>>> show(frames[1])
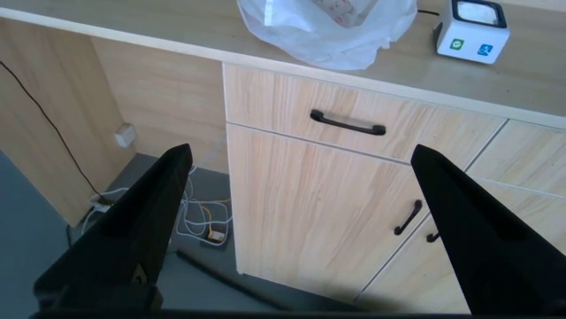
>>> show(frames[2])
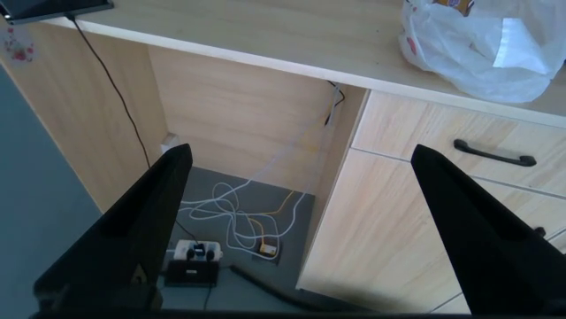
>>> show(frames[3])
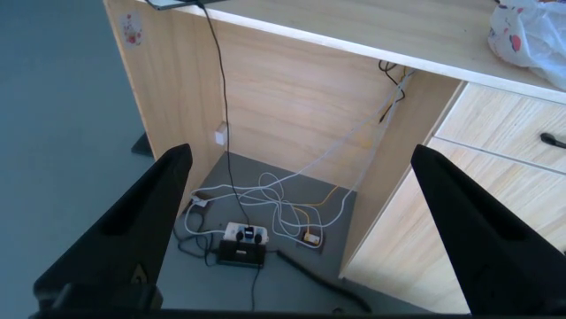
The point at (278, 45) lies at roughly 1065 mm from the camera.
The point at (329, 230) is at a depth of 1326 mm.
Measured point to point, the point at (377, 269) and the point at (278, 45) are 881 mm apart.
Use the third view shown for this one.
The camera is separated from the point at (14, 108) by 1698 mm.
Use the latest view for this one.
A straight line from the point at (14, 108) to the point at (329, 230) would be 1907 mm long.
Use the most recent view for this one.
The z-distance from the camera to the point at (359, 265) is 1068 mm.
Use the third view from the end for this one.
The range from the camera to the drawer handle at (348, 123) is 511 mm.
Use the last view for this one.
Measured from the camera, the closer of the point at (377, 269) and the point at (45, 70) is the point at (377, 269).
